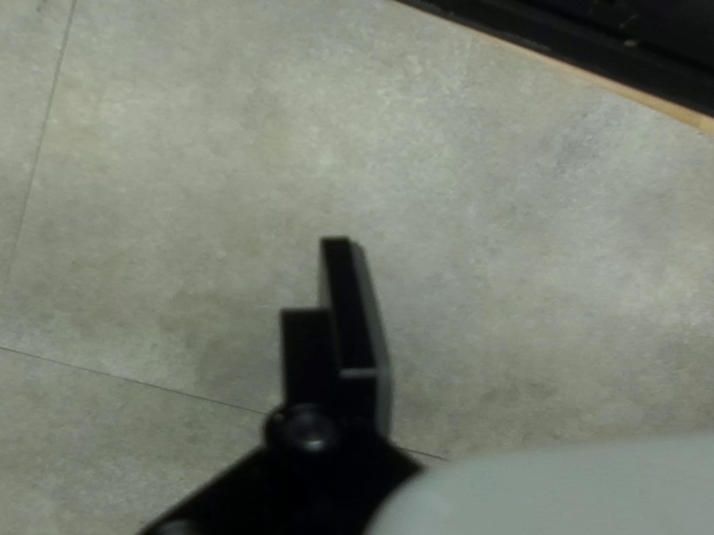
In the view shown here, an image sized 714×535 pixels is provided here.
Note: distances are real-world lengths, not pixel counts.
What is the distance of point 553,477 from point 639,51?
0.25m

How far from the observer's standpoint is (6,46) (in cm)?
26.5

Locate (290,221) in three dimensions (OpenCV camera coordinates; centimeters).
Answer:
(-2.4, -1.7, 30.7)

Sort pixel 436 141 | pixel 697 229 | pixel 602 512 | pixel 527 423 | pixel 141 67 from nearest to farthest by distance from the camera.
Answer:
1. pixel 602 512
2. pixel 141 67
3. pixel 436 141
4. pixel 697 229
5. pixel 527 423

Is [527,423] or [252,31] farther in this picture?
[527,423]

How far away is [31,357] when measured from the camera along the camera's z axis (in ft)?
1.04

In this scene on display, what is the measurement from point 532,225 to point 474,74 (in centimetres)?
6.3

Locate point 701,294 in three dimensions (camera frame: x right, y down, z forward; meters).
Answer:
(0.134, 0.010, 0.343)

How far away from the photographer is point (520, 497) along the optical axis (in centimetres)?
7.8

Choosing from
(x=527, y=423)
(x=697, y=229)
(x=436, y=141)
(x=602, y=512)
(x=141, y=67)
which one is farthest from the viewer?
(x=527, y=423)

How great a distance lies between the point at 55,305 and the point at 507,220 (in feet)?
0.56

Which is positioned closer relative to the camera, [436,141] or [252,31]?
[252,31]

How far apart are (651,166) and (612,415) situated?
11.1cm

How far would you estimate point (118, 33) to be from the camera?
0.27 m

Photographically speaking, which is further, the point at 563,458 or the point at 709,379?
the point at 709,379

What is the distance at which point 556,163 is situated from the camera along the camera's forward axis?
1.017 ft

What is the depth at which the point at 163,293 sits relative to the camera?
0.31 m

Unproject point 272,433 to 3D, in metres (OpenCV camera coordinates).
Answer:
(-0.011, 0.021, 0.106)

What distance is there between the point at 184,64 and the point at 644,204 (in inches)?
6.90

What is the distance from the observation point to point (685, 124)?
310mm

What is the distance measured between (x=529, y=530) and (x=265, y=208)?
0.776ft

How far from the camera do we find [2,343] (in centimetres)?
31.2

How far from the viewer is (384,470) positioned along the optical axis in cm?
9.8
